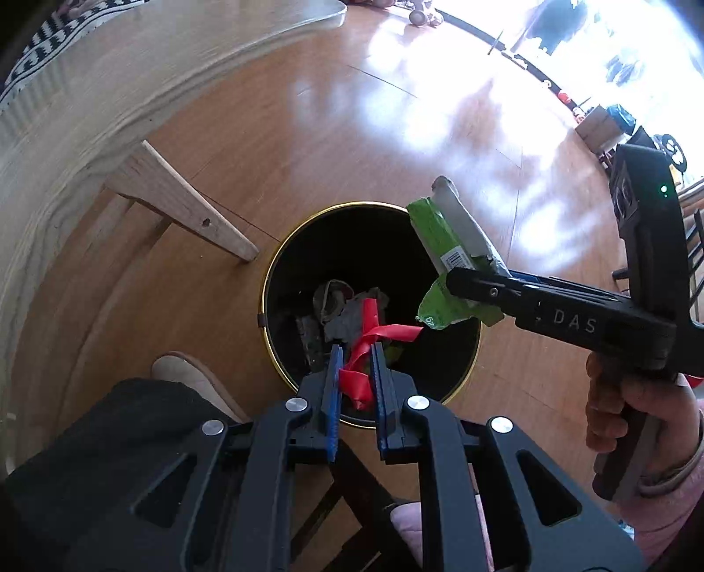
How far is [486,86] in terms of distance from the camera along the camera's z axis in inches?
44.08

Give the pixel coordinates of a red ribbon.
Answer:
(370, 339)

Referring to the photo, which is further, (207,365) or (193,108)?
(193,108)

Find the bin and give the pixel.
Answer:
[273, 282]

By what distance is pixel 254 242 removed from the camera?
0.523 metres

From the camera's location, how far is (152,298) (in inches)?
16.94

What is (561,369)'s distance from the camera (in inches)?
24.06

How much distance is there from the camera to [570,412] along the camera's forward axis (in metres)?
0.573

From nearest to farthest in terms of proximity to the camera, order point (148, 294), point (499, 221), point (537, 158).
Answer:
point (148, 294) → point (499, 221) → point (537, 158)

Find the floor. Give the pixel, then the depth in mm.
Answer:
(308, 132), 657 mm

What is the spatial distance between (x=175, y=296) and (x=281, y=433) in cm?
50.5

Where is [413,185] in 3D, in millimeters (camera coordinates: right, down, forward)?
(159, -265, 674)

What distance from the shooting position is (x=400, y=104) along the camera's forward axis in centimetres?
80.3

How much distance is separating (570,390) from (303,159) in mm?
1034

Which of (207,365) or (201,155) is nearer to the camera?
(207,365)

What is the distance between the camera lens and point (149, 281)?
436 millimetres

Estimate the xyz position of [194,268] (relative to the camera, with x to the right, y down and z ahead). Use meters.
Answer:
(-0.316, -0.035, 0.474)

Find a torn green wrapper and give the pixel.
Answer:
(445, 238)

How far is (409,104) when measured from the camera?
81.6cm

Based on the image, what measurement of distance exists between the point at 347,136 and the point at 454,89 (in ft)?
2.527

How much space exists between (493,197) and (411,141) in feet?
1.023
